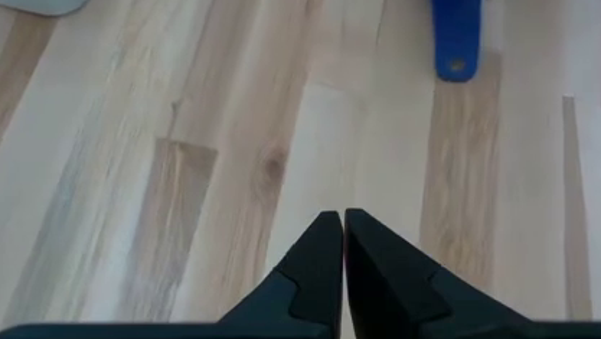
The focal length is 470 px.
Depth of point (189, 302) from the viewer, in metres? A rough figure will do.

0.26

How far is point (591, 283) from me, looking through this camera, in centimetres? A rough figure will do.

28

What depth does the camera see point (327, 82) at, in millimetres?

310

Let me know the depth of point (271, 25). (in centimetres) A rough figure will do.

32

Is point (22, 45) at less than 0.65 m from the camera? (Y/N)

Y

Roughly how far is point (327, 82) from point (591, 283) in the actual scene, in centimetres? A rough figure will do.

20

